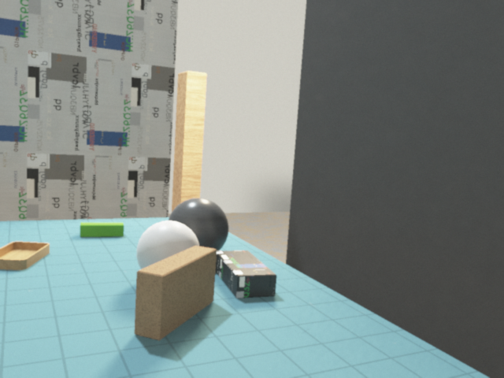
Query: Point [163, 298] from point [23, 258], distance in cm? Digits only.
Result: 23
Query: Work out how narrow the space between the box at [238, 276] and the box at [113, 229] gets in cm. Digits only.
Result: 17
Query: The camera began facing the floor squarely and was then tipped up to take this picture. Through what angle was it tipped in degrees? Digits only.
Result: 83
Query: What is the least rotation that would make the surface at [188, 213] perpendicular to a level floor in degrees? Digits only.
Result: 40
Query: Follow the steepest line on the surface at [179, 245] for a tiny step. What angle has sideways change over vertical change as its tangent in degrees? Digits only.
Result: 27
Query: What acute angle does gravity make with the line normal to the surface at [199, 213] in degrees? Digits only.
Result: 48
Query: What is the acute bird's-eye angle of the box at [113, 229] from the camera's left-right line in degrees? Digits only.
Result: 18
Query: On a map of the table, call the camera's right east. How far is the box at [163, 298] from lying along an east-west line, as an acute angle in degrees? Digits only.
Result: 69
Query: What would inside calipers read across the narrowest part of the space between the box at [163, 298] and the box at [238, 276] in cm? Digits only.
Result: 2
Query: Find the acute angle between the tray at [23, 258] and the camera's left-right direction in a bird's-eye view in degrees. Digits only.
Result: 87
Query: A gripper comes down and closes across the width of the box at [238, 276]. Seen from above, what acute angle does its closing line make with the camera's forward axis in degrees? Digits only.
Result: 72
